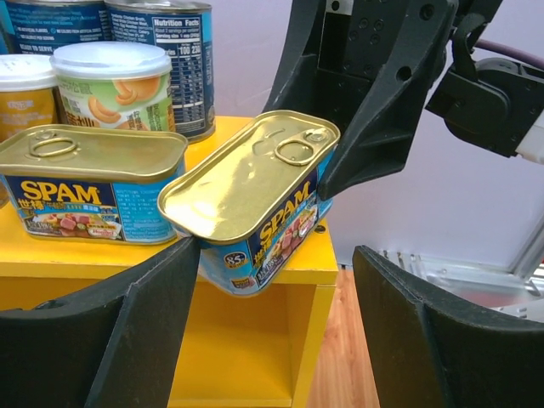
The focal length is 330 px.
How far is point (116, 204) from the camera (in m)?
0.177
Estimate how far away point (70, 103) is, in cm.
21.2
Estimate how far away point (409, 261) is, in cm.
71.1
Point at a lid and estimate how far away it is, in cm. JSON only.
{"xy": [97, 59], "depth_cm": 20.1}
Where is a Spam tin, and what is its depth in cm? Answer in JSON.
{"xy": [80, 183], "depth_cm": 17.0}
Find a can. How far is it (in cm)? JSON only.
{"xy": [114, 84], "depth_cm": 20.2}
